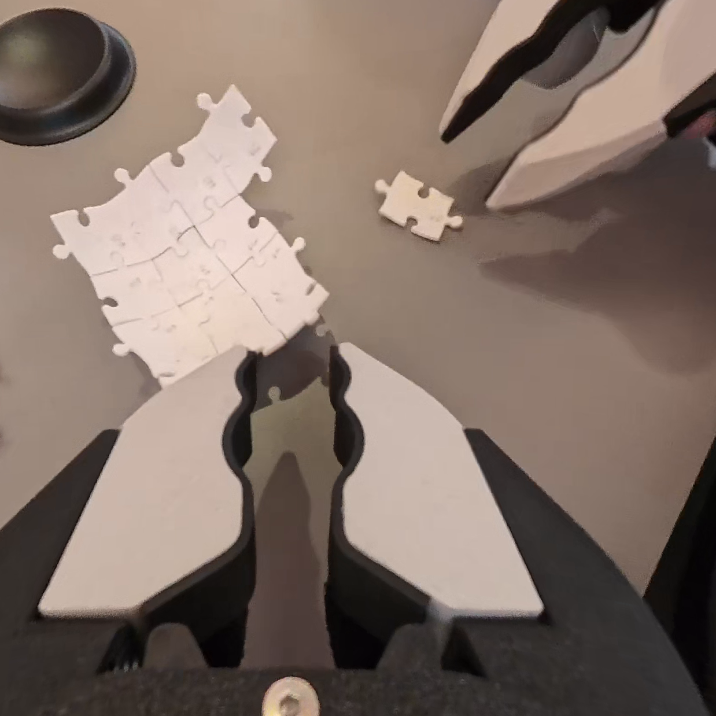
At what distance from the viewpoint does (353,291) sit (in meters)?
0.210

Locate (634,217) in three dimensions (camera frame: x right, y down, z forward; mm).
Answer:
(120, -61, 232)

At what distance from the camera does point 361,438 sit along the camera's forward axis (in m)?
0.092

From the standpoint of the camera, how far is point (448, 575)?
6.7 centimetres

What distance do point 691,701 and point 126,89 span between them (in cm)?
30.6

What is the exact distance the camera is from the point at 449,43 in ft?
0.874

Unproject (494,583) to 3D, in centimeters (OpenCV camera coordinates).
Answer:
(1.9, 3.2, 6.7)

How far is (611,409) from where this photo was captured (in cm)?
19.8

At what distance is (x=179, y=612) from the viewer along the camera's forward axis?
60 millimetres

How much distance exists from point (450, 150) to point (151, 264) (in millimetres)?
153

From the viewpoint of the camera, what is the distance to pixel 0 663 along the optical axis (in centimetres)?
4.9

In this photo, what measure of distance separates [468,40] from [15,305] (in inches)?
10.47

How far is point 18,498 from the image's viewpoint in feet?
0.547

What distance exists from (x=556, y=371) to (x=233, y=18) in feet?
0.840

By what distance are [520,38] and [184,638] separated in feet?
0.684

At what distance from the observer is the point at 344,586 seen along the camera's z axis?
0.233 feet

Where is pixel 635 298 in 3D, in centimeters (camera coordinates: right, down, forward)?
(11.5, -2.4, 21.7)
